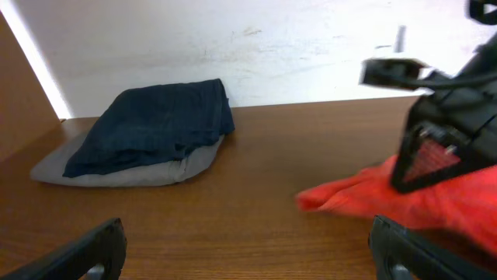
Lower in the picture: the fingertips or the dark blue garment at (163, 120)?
the fingertips
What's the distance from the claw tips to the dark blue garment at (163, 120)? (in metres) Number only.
0.414
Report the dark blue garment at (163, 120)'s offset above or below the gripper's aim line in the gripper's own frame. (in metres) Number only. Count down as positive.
0.101
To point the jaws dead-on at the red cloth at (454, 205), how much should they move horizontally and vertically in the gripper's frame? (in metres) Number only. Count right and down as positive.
0.248, 0.131
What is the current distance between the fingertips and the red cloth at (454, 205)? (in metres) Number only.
0.326
